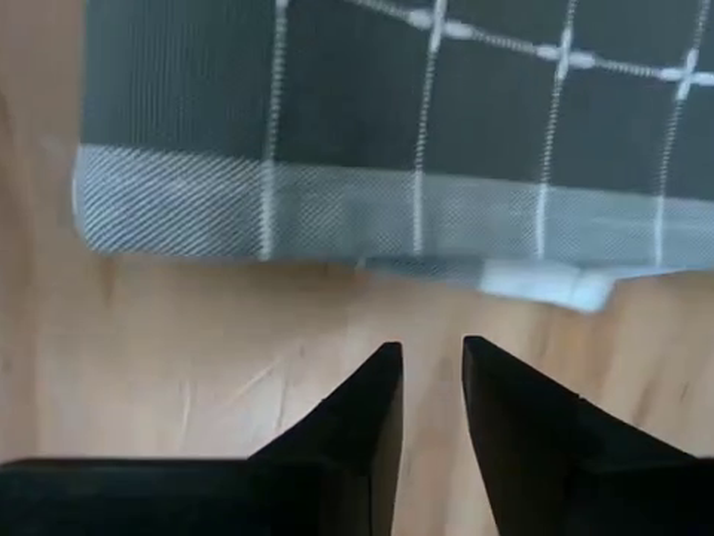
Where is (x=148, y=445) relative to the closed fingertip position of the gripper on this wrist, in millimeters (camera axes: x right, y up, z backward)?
(-69, -23, -12)

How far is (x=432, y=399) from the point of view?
0.455 ft

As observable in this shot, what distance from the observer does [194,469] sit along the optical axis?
3.5 cm

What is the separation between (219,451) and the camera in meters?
0.126

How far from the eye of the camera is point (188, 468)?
0.114ft

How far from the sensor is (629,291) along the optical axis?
0.146 meters

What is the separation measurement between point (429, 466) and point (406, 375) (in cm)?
3.3

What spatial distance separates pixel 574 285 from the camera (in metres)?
0.134

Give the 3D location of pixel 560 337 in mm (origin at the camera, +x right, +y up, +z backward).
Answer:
(63, -21, -144)

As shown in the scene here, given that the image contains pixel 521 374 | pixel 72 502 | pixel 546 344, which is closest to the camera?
pixel 72 502

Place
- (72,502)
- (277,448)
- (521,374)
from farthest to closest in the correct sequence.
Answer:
(521,374) > (277,448) > (72,502)

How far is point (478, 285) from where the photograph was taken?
0.423 feet

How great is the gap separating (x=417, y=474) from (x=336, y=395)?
85 mm

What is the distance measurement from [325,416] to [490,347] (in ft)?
0.136

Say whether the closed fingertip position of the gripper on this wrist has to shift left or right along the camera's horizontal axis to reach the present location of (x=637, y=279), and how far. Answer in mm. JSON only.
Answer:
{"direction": "right", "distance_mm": 70}

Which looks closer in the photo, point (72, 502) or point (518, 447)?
point (72, 502)

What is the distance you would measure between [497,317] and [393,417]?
2.94 inches

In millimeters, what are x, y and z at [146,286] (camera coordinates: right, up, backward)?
(-46, -4, -110)

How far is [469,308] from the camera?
0.134 metres

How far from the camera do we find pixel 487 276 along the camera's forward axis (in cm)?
12.9

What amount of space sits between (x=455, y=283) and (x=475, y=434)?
0.048 meters

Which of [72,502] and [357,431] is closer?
[72,502]

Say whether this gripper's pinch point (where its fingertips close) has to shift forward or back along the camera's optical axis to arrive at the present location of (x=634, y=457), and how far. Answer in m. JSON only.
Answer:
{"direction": "back", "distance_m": 0.054}

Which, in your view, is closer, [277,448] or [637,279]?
[277,448]

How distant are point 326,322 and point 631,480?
0.287 feet

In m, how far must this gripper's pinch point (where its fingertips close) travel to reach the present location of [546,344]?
0.053

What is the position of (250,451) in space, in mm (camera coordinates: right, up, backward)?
(-28, -48, -128)
